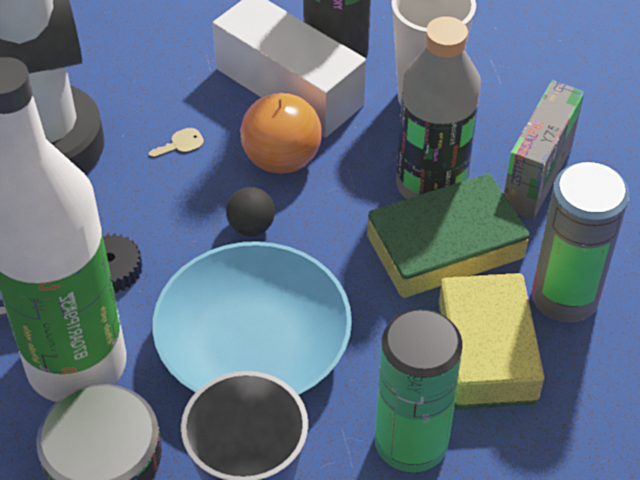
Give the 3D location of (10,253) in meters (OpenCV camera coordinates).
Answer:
(-0.197, 0.009, 0.842)

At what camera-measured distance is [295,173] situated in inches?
44.18

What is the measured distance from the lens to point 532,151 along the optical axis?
1045 millimetres

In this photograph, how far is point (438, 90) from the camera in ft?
3.28

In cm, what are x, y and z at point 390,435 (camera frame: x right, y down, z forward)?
(4.9, 13.5, 91.3)

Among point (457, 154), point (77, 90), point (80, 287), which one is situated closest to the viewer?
point (80, 287)

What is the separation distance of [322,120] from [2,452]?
38.8 cm

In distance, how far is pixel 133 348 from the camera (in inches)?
39.81

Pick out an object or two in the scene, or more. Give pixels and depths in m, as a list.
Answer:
- key (181,143): 1.139 m
- can (579,241): 0.944 m

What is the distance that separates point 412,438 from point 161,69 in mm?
464

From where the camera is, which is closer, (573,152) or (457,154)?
(457,154)

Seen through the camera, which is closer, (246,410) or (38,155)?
(38,155)

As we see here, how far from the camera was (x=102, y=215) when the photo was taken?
1.09 meters

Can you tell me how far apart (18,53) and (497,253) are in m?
0.40

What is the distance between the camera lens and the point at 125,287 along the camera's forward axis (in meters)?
1.05

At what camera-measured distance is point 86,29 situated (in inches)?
48.54

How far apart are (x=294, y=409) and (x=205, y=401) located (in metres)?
0.06

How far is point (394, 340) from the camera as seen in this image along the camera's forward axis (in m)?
0.85
